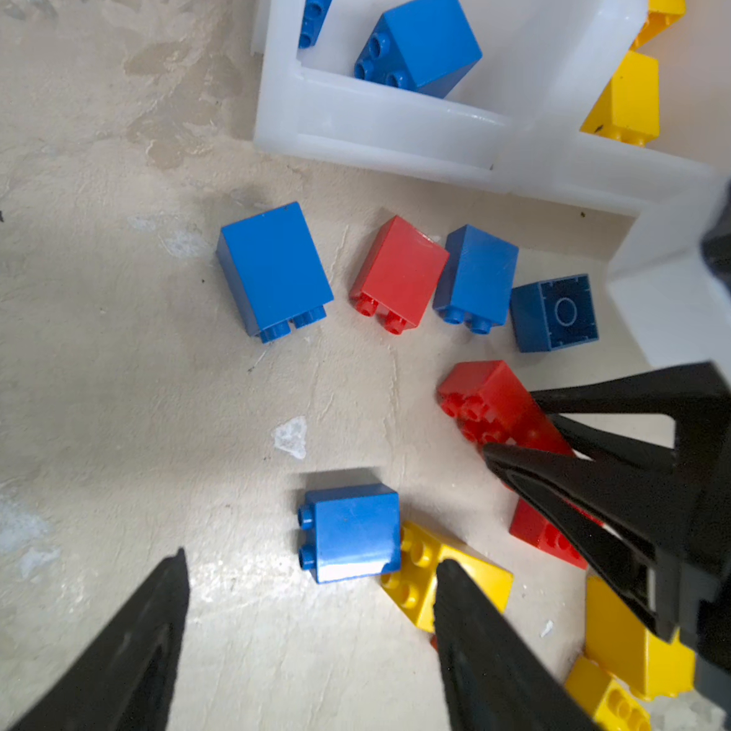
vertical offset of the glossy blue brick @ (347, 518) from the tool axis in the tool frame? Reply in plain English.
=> You'd move 5.2 centimeters down.
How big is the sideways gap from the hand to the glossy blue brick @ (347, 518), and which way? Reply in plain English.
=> 1.6 centimeters right or so.
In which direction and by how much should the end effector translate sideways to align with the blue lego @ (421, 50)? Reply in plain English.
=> 4.9 centimeters right.
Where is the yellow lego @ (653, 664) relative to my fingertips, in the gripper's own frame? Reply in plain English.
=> You'd move 16.0 centimeters right, 12.3 centimeters down and 4.8 centimeters forward.
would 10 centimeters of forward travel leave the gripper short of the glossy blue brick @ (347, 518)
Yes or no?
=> No
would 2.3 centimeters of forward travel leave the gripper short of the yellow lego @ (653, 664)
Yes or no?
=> Yes
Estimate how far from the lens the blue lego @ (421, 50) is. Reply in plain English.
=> Maybe 17.7 centimeters.
